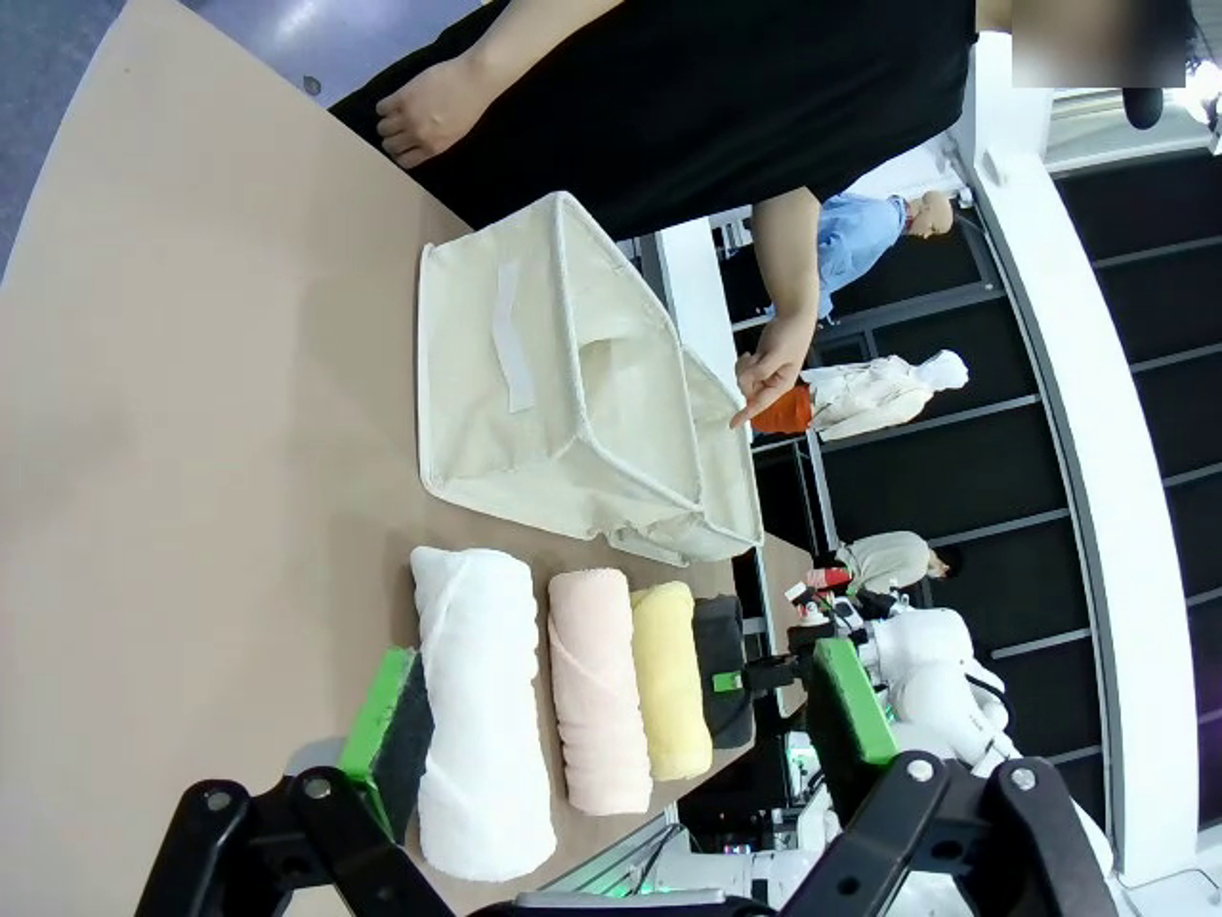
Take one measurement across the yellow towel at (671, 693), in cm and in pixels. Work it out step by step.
True size ≈ 20.6 cm
Endpoints: (658, 586), (682, 778)
Size in pixels = √((682 − 658)² + (778 − 586)²) = 193 px
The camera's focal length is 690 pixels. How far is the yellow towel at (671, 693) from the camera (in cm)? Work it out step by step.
Depth = focal length × true size / size in pixels = 690 × 20.6 / 193 = 73.6 cm
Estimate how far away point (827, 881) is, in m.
0.075
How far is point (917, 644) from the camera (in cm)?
79.2
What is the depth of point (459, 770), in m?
0.369
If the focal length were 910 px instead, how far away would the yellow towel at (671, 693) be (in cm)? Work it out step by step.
Depth = focal length × true size / size in pixels = 910 × 20.6 / 193 = 97.1 cm
